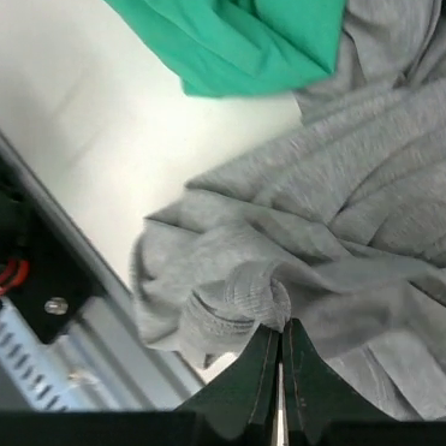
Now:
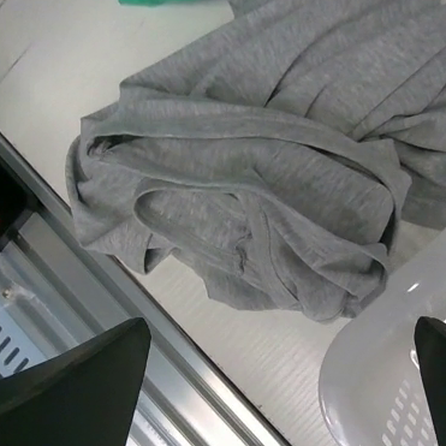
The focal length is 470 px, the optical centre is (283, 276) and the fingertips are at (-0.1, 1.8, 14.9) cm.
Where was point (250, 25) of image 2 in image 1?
[319, 135]
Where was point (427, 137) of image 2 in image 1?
out of view
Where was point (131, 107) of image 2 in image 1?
[195, 212]
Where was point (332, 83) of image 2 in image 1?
[405, 203]
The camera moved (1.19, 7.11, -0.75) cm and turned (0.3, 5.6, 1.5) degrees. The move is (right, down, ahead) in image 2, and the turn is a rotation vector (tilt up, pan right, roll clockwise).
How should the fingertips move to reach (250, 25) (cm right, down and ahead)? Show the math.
In image 1: (319, 135)
Lens distortion: small
Without the rotation = (319, 135) rotated by (-0.3, -5.6, -1.5) degrees = (269, 138)
Shift in y = 138 - 25 = 113 px
Pixels from centre = 138 - 276 = -138 px
Depth = (focal length * move down - pixels from centre * move ahead) / shift = (470 * 7.11 - (-138) * (-0.75)) / 113 = (3341.7 - 103.5) / 113 = 3238.2 / 113 = 28.7 cm
Right of the camera ~ -2.1 cm
Down from the camera ~ -15.5 cm
From the fingertips = (right, down, depth) - fingertips = (-2.1, -15.5, 28.7) - (-0.1, 1.8, 14.9) = (-2.0, -17.3, 13.8) cm
Would closing now pinch that exact spot? no
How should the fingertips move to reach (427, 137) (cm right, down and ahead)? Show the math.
In image 1: out of view, so can't triangulate
Depth by eye ~ 27.4 cm
Right of the camera = (x - centre x) * depth / focal length = (427 - 283) * 27.4 / 470 = 8.4 cm
Down from the camera = (y - centre y) * depth / focal length = (137 - 276) * 27.4 / 470 = -8.1 cm
From the fingertips = (right, down, depth) - fingertips = (8.4, -8.1, 27.4) - (-0.1, 1.8, 14.9) = (8.5, -9.9, 12.5) cm
Would closing now pinch that exact spot? no
